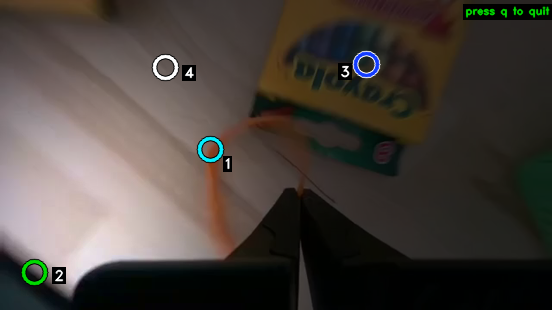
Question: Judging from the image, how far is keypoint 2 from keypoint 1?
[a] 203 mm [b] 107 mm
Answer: b

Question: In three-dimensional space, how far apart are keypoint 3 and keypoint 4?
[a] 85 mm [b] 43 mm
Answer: a

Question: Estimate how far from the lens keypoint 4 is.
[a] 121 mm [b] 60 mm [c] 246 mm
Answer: a

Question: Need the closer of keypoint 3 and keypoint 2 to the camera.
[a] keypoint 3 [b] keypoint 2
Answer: a

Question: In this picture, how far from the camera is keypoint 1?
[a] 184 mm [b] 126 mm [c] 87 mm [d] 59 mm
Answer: b

